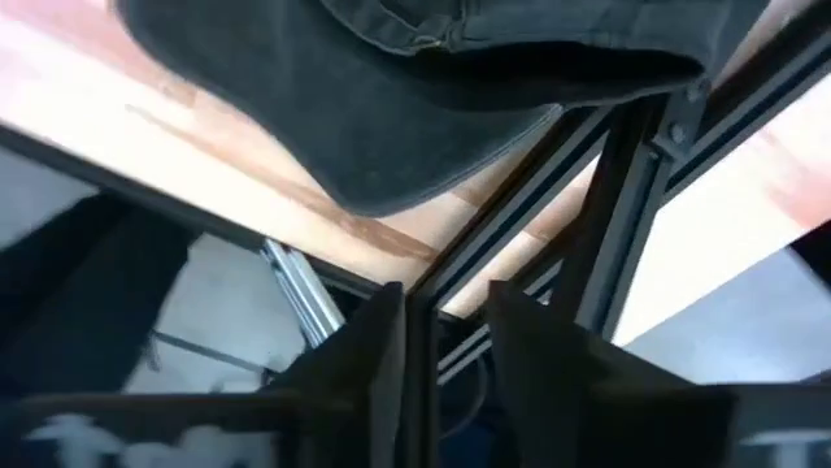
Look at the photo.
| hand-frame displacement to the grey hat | left by 1.7 centimetres; up by 4.9 centimetres; forward by 10.5 centimetres |
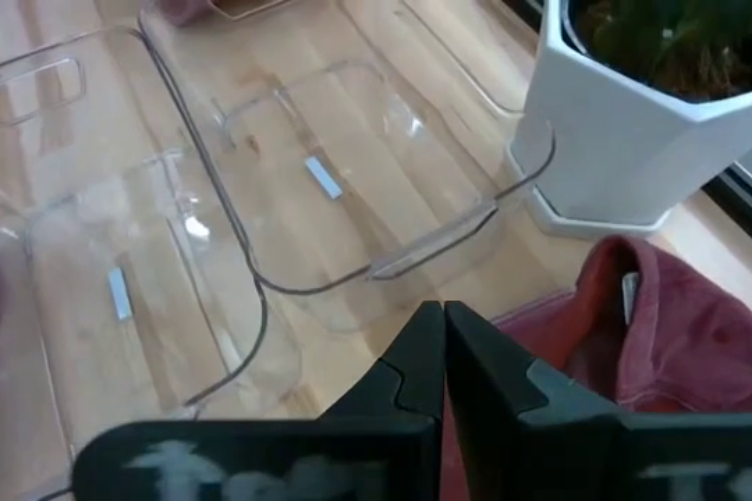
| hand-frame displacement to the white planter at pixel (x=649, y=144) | right by 10.9 centimetres; up by 2.6 centimetres; forward by 13.1 centimetres |
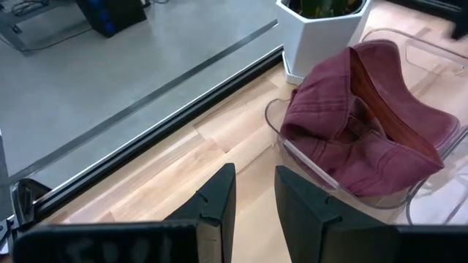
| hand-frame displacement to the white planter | right by 10.6 centimetres; up by 7.0 centimetres; forward by 27.7 centimetres |
